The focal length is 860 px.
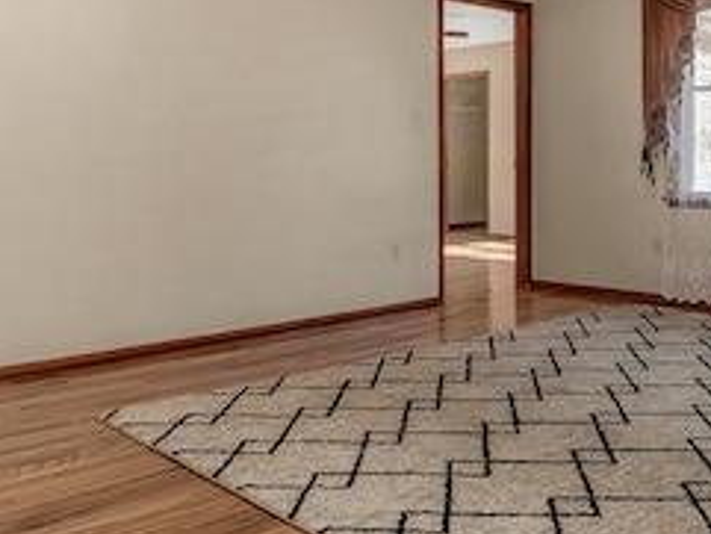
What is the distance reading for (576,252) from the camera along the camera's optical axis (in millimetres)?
6275

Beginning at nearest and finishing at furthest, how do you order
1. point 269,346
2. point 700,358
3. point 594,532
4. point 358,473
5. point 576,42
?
1. point 594,532
2. point 358,473
3. point 700,358
4. point 269,346
5. point 576,42

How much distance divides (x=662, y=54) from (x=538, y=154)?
1.35m

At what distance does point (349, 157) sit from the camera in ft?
18.2

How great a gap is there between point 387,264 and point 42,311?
213 cm

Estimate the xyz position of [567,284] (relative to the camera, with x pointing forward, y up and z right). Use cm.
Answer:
(638, -13, 164)

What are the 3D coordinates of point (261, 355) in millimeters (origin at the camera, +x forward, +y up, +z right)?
(4707, -444, -446)

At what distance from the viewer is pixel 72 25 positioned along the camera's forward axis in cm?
445

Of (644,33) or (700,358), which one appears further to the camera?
(644,33)

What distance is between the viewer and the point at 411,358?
14.4 feet

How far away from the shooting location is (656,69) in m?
5.48

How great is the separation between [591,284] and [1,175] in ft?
12.7

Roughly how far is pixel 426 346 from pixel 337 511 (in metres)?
2.14

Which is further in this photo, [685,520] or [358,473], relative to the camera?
[358,473]

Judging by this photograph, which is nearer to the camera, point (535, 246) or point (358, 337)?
point (358, 337)

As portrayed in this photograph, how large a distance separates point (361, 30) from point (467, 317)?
1960 mm

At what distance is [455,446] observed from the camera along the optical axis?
3.07m

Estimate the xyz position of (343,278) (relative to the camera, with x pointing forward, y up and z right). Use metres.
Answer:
(5.58, -0.06, -0.03)

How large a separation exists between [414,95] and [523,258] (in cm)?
167

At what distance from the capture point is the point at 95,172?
4.60 meters

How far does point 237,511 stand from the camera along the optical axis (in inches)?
105

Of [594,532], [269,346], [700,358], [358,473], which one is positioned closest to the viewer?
[594,532]

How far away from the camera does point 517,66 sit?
6.50m
